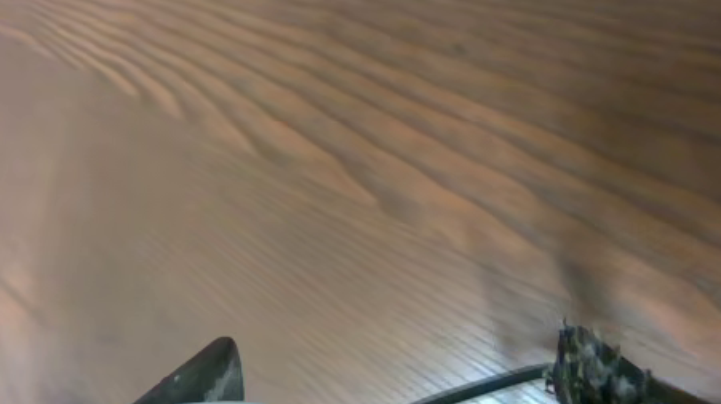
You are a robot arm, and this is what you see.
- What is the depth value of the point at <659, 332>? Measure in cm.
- About 15.0 centimeters.
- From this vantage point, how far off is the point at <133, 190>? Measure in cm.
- Its depth is about 34.3 centimeters.
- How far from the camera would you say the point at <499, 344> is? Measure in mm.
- I'd say 180 millimeters.
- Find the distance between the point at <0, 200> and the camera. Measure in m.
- Depth: 0.479 meters.
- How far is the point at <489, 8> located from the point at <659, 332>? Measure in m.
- Just about 0.133 meters.
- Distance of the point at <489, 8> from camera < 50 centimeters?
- Yep
